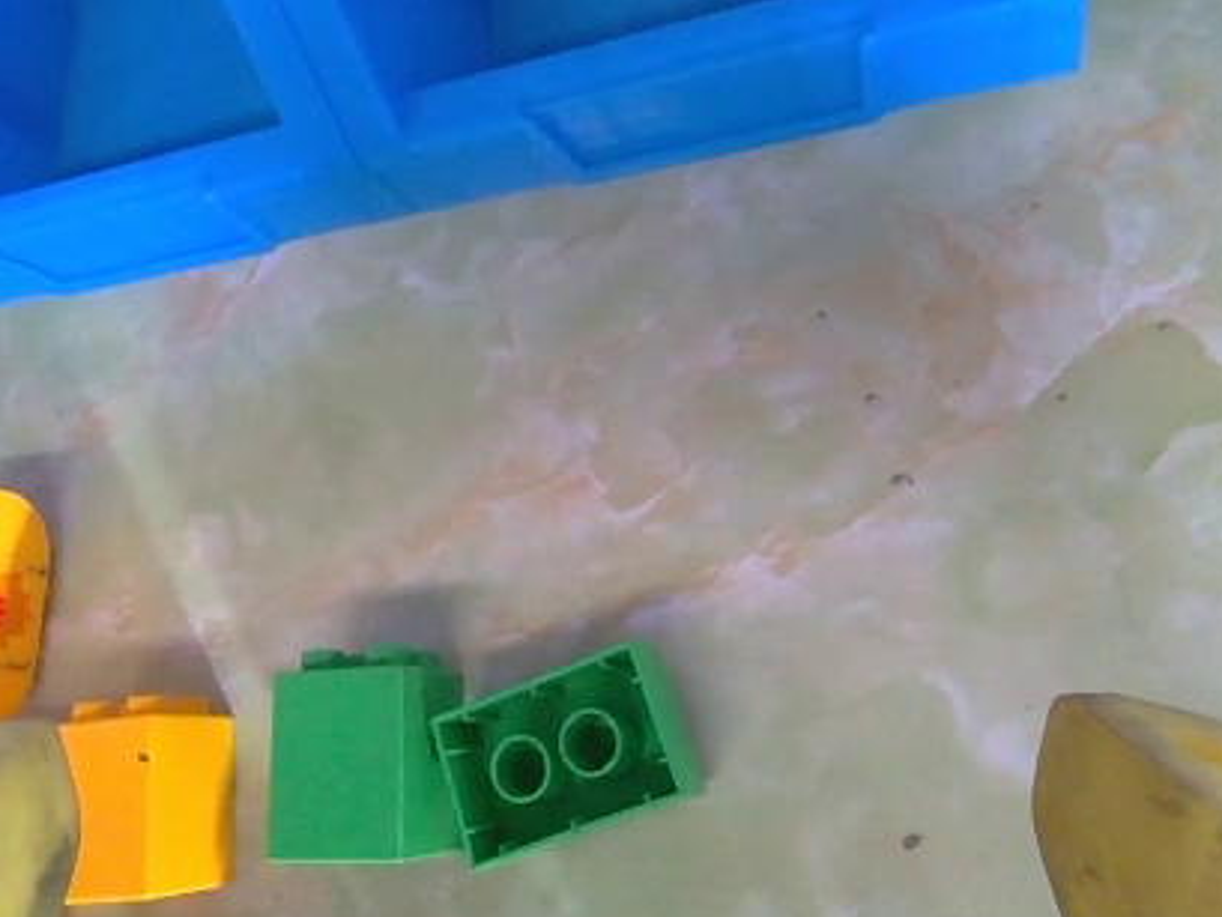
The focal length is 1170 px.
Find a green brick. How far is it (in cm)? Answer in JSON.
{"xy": [360, 799], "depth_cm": 23.8}
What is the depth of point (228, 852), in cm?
27.7
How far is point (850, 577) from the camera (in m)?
0.248
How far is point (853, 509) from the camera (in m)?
0.252
